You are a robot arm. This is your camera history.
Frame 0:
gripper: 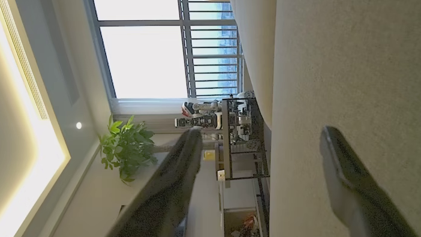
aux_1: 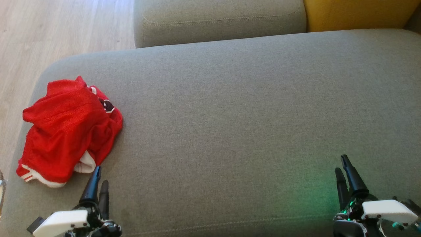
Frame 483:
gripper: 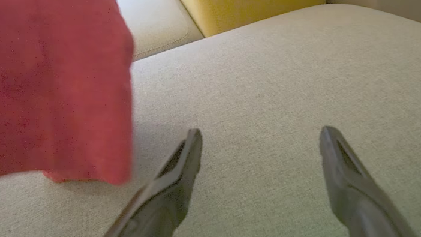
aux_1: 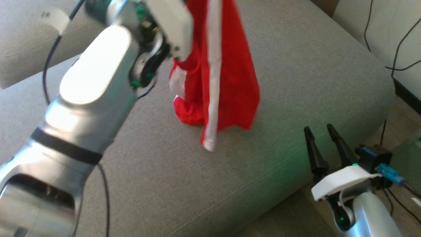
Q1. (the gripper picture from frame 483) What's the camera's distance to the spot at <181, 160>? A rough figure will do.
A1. 0.1 m.

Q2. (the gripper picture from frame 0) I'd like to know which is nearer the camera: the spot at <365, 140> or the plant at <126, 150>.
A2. The spot at <365, 140>.

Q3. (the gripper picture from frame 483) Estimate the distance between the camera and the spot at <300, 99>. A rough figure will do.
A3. 0.3 m.

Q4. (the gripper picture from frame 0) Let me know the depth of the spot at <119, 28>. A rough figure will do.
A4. 4.2 m.

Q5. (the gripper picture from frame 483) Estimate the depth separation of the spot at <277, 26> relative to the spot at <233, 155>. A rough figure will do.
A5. 0.2 m.

